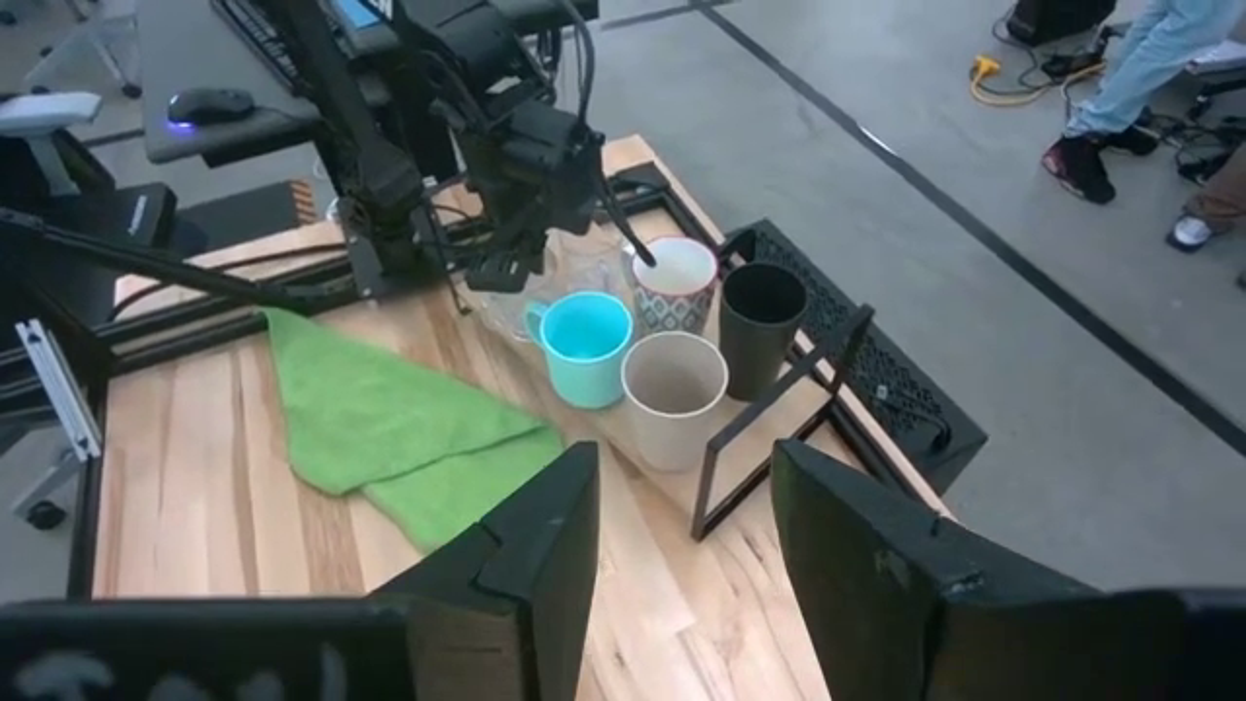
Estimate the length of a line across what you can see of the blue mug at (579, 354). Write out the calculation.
Physical size ≈ 11.3 cm
Edge pixels: (579, 293), (579, 407)
Size in pixels = 407 - 293 = 114 px
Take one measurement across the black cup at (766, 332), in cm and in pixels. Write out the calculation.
Physical size ≈ 6.3 cm
Edge pixels: (721, 327), (793, 336)
Size in pixels = √((793 - 721)² + (336 - 327)²) = 73 px
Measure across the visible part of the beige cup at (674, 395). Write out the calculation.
Physical size ≈ 12.7 cm
Edge pixels: (674, 332), (674, 470)
Size in pixels = 470 - 332 = 138 px
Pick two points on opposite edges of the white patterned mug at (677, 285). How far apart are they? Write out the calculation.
Physical size ≈ 7.7 cm
Edge pixels: (635, 285), (715, 285)
Size in pixels = 715 - 635 = 80 px
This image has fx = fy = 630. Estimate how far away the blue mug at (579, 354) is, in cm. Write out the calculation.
Distance from the camera = focal length · physical size / size in pixels = 630 · 11.3 / 114 = 62.4 cm
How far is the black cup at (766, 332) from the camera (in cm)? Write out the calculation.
Distance from the camera = focal length · physical size / size in pixels = 630 · 6.3 / 73 = 54.4 cm
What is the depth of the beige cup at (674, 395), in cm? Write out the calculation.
Distance from the camera = focal length · physical size / size in pixels = 630 · 12.7 / 138 = 58.0 cm
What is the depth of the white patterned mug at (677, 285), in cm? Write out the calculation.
Distance from the camera = focal length · physical size / size in pixels = 630 · 7.7 / 80 = 60.6 cm
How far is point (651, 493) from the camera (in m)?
0.633
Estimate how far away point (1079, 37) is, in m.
2.953
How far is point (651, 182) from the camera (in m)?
0.920
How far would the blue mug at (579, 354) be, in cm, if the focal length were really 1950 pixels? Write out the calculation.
Distance from the camera = focal length · physical size / size in pixels = 1950 · 11.3 / 114 = 193.3 cm
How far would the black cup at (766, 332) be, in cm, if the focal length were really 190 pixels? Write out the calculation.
Distance from the camera = focal length · physical size / size in pixels = 190 · 6.3 / 73 = 16.4 cm
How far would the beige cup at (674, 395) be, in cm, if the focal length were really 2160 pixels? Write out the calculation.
Distance from the camera = focal length · physical size / size in pixels = 2160 · 12.7 / 138 = 198.8 cm
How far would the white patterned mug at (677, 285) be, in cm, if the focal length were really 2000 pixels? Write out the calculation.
Distance from the camera = focal length · physical size / size in pixels = 2000 · 7.7 / 80 = 192.5 cm
